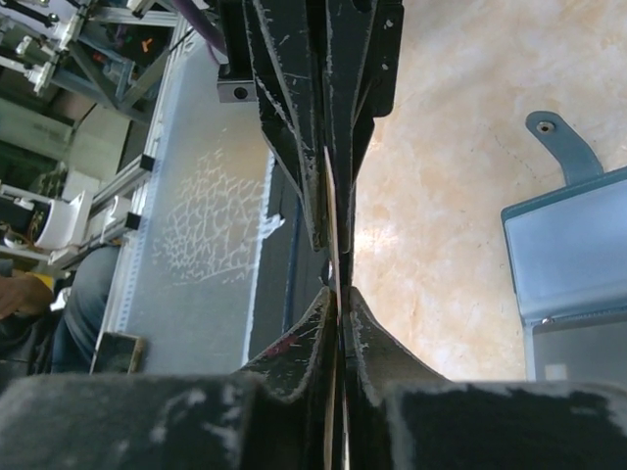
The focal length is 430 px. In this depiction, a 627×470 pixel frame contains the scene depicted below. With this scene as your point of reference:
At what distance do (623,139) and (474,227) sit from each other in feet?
0.34

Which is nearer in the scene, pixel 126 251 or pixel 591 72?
pixel 591 72

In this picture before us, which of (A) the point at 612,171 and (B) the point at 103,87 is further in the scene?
(B) the point at 103,87

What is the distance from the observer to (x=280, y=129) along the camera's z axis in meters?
0.18

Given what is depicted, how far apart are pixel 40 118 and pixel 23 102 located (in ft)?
0.72

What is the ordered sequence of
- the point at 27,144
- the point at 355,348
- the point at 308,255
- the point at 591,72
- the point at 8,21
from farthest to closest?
the point at 27,144 → the point at 8,21 → the point at 308,255 → the point at 591,72 → the point at 355,348

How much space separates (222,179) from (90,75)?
3215mm

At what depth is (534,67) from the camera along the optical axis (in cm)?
28.7

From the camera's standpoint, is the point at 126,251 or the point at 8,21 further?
the point at 8,21

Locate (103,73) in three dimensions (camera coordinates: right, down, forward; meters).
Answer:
(-1.607, -1.240, 3.404)

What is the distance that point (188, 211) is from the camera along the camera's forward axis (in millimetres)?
652

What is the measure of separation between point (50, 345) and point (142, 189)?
472 millimetres

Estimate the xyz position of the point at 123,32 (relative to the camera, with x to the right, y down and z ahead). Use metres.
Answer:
(-1.385, -1.488, 3.238)

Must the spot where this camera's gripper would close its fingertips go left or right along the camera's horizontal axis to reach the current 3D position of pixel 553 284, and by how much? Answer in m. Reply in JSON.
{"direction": "right", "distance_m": 0.126}

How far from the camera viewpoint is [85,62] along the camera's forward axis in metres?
3.16

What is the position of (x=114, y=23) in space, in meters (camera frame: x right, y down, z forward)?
(-1.419, -1.513, 3.161)

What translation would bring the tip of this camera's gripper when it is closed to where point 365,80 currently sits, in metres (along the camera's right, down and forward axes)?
(0.011, -0.084, 0.021)

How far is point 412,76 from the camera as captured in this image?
1.247 feet

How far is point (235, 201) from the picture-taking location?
0.55m

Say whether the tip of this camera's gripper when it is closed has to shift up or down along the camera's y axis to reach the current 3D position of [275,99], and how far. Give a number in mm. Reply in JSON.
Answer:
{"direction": "up", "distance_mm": 73}

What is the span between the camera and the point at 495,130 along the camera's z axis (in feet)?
0.98

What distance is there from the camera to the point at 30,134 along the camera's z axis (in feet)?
16.40

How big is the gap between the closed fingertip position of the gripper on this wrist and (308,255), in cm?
26.6

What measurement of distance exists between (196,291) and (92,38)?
328.1 cm

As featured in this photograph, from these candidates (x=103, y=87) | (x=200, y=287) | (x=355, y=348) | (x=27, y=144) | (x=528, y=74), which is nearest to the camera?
(x=355, y=348)

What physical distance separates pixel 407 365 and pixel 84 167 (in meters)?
5.25

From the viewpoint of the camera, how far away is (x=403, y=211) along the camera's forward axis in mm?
343
